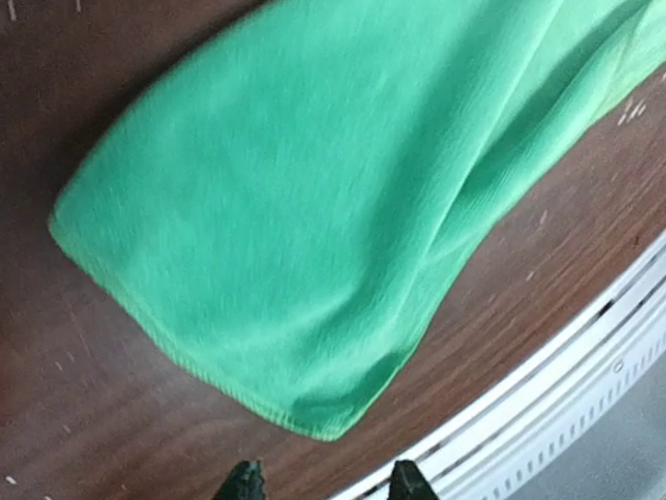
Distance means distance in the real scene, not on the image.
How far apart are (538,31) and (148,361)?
0.226 meters

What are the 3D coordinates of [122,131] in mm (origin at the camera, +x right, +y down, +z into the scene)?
(-69, -39, 141)

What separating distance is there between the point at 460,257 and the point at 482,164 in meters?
0.045

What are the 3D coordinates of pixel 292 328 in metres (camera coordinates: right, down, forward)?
(-0.017, 0.033, 0.192)

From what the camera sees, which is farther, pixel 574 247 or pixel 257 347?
pixel 574 247

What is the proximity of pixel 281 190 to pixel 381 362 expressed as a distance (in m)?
0.094

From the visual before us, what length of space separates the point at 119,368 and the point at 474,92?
0.186 metres

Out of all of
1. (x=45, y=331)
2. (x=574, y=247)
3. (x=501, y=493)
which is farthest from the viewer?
(x=501, y=493)

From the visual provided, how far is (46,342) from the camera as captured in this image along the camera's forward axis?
16.4 centimetres

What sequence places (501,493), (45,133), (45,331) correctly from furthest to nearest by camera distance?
1. (501,493)
2. (45,331)
3. (45,133)

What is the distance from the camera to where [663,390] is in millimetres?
378

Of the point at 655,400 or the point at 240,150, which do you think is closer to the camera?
the point at 240,150

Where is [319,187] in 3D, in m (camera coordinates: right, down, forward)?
(-0.005, -0.024, 0.177)

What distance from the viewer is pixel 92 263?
14.6cm

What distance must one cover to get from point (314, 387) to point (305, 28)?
150mm

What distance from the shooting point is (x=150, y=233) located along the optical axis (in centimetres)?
15.5

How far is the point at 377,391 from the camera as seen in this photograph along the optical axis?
0.214 meters

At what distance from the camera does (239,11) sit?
5.94 inches

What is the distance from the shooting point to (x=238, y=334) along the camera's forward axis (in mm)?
182

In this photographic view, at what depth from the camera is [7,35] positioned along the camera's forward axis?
0.405 ft

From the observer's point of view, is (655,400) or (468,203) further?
(655,400)

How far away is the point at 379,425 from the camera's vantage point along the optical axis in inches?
9.54

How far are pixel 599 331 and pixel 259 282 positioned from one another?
0.250 m
